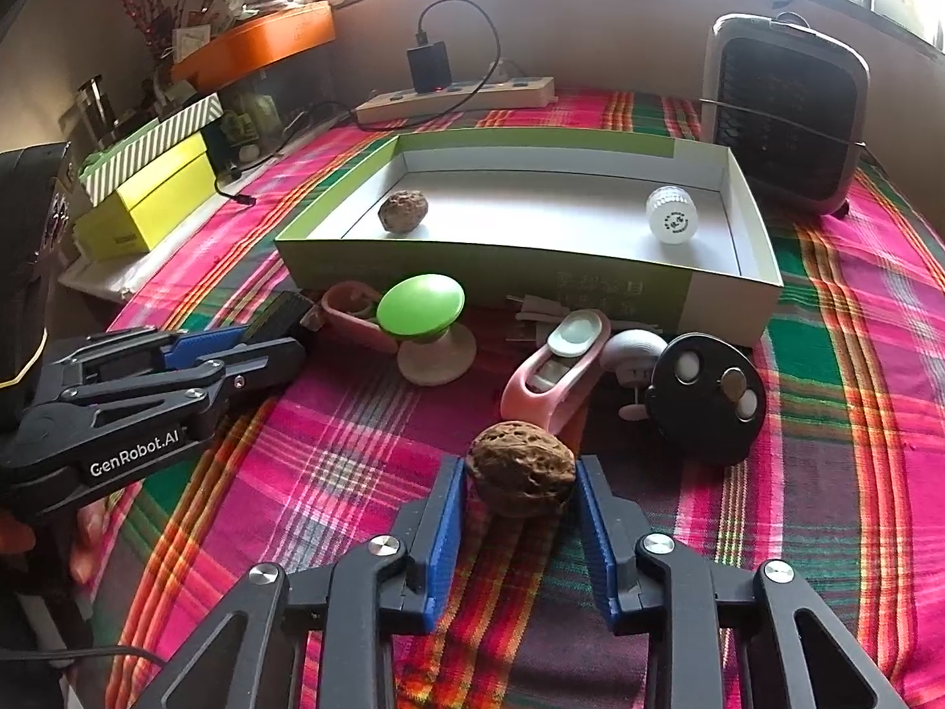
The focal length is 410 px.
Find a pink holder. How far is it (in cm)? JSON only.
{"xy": [347, 305], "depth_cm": 17.4}
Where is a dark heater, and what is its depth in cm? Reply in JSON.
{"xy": [784, 93], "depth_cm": 17.0}
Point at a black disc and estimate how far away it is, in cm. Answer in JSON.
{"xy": [692, 412], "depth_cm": 12.2}
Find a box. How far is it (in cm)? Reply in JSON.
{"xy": [531, 209], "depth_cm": 23.4}
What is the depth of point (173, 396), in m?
0.093
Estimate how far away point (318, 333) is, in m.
0.186
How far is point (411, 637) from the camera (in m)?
0.099
